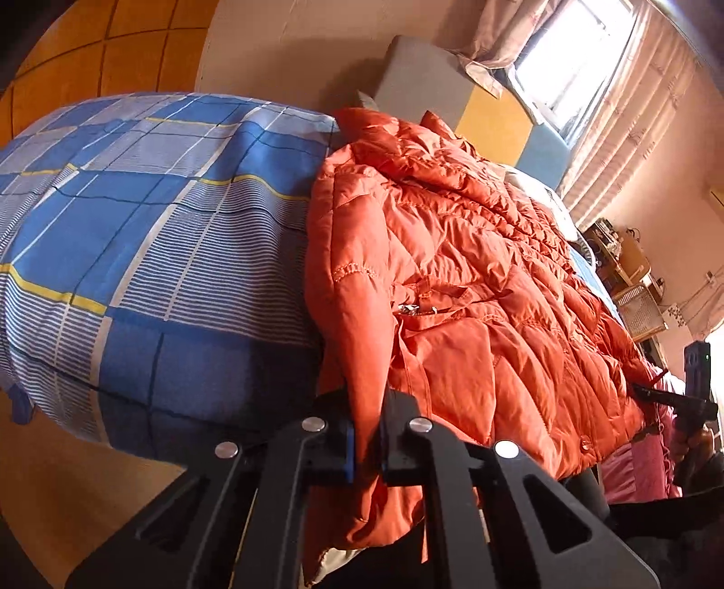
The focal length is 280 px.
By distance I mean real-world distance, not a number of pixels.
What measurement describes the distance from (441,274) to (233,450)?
7.12 inches

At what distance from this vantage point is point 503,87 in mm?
857

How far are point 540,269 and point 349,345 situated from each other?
0.277 meters

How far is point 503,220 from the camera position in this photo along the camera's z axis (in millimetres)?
301

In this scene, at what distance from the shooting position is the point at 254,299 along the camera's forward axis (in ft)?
0.526

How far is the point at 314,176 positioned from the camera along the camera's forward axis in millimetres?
272

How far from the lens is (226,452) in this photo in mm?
63

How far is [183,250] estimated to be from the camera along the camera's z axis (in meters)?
0.160

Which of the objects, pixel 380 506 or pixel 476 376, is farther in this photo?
pixel 476 376

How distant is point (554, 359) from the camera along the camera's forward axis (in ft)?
0.582

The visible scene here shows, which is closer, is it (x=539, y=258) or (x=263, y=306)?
(x=263, y=306)

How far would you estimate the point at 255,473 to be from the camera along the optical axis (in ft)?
0.208

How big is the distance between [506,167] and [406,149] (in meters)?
0.881

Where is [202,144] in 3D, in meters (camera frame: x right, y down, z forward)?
(-0.182, -0.181, 0.246)

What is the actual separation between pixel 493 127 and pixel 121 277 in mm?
1345

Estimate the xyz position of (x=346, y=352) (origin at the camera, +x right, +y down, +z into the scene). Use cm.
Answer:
(-0.5, 1.8, 10.1)

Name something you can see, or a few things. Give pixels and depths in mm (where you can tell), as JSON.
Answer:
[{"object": "cluttered shelf", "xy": [624, 266]}, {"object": "blue plaid sheet", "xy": [135, 236], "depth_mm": 147}, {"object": "padded headboard", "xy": [452, 89], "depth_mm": 851}, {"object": "curtained window", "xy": [575, 59]}, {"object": "orange quilted puffer jacket", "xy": [474, 290], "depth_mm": 210}]
